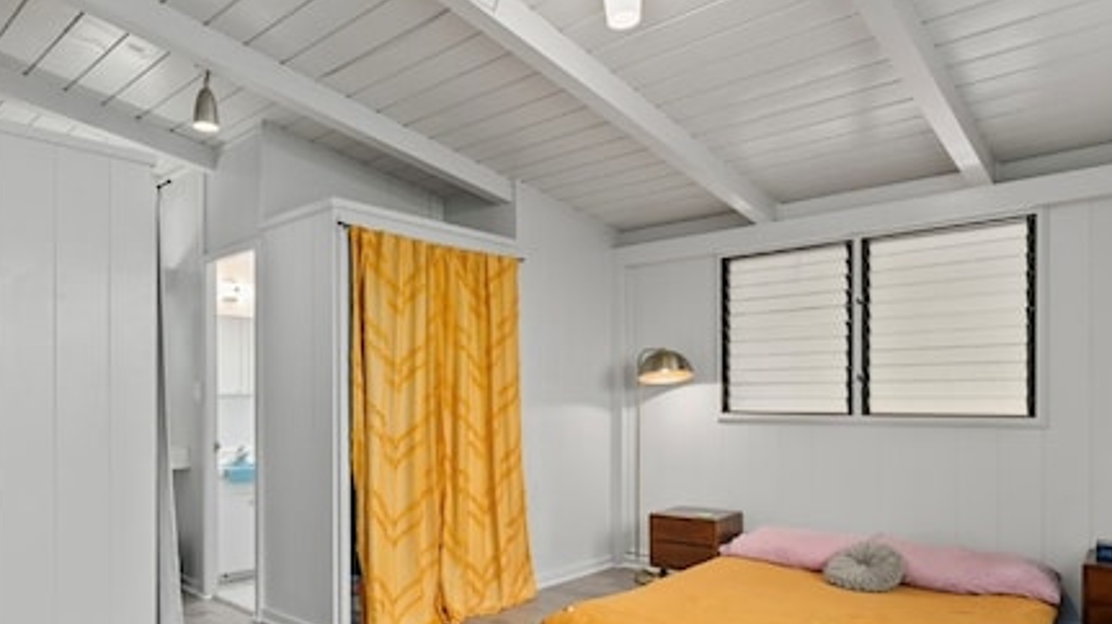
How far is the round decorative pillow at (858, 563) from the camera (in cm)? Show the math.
Endpoints: (822, 568), (904, 568)
Real span ≈ 40.5 cm
Span in pixels = 904 − 822 = 82 px
Focal length ≈ 760 px
Depth = focal length × real span ÷ span in pixels = 760 × 40.5 ÷ 82 = 375.4 cm
